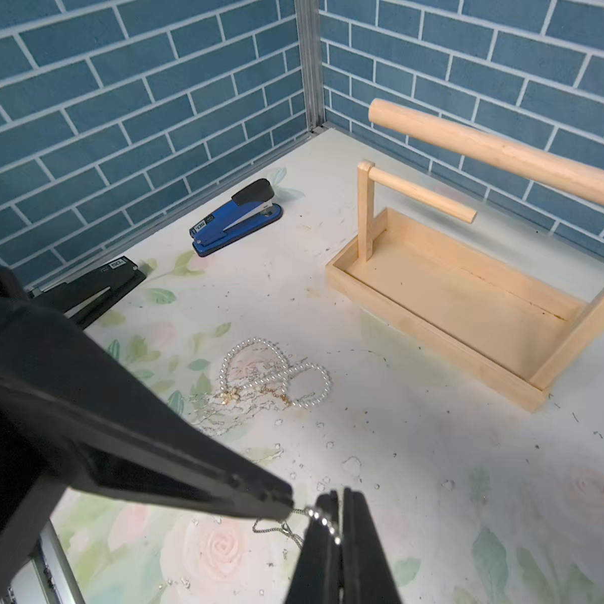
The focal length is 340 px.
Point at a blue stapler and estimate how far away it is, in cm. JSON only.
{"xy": [249, 212], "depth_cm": 55.6}
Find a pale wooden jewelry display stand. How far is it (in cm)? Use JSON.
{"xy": [491, 317], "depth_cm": 46.5}
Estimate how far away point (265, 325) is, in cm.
46.6
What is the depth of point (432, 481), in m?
0.353
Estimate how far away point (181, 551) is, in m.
0.326
